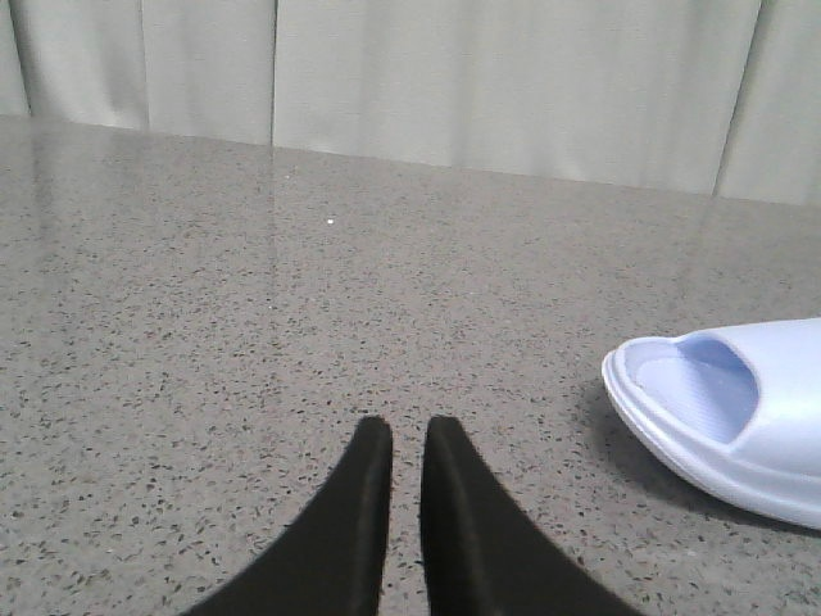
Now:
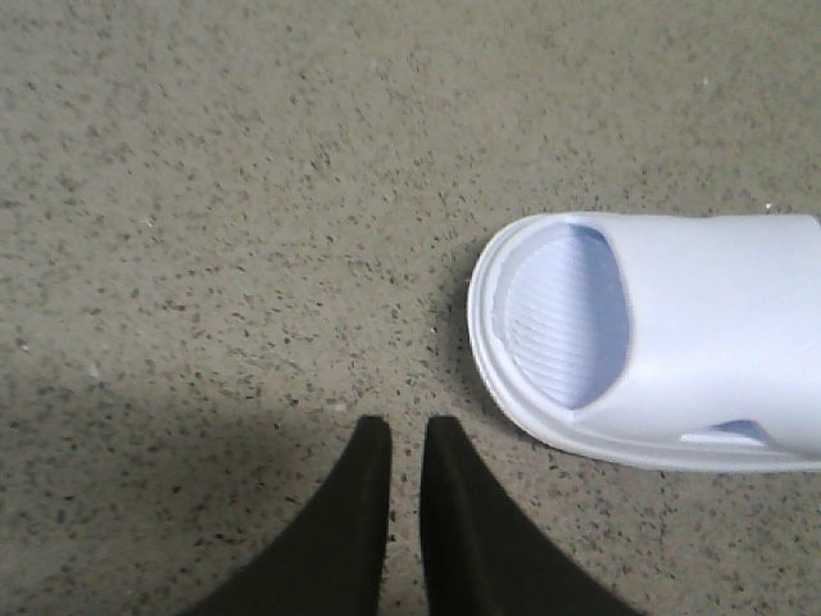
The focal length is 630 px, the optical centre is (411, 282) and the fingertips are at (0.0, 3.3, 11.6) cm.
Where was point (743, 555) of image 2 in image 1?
out of view
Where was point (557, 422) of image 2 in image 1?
[715, 455]
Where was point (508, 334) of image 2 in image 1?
[645, 386]
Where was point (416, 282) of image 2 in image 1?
[553, 402]
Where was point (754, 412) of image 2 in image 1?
out of view
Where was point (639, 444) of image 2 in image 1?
[809, 480]
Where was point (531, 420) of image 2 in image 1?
[691, 458]
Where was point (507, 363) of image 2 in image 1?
[653, 404]
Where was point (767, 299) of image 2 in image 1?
out of view
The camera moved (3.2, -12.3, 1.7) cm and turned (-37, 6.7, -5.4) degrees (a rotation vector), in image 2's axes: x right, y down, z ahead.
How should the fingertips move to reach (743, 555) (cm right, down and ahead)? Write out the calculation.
Match in image 1: out of view, so can't triangulate
Depth ≈ 22.6 cm
Right of the camera ≈ 11.7 cm
Down from the camera ≈ 9.6 cm
Offset = (right, down, depth) − fingertips = (11.7, 9.6, 22.6) − (0.0, 3.3, 11.6) = (11.7, 6.3, 11.0) cm
Between the fingers? no
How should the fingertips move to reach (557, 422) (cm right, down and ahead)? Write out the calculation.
Match in image 1: (715, 455)
Lens distortion: small
Without the rotation = (715, 455) rotated by (37, -6.7, 5.4) degrees = (635, 59)
Disparity in y = 59 − 422 = -363 px
Pixels from centre = 59 − 282 = -223 px
Depth = (focal length × move down − pixels from centre × move ahead) ÷ disparity = (630 × (-12.3) − (-223) × 1.7) ÷ (-363) = (-7749 − (-379.1)) ÷ (-363) = -7369.9 ÷ (-363) = 20.3 cm
Right of the camera = (x − centre x) × depth ÷ focal length = (557 − 411) × 20.3 ÷ 630 = 4.7 cm
Down from the camera = (y − centre y) × depth ÷ focal length = (422 − 282) × 20.3 ÷ 630 = 4.5 cm
Offset = (right, down, depth) − fingertips = (4.7, 4.5, 20.3) − (0.0, 3.3, 11.6) = (4.7, 1.2, 8.7) cm
Between the fingers? no
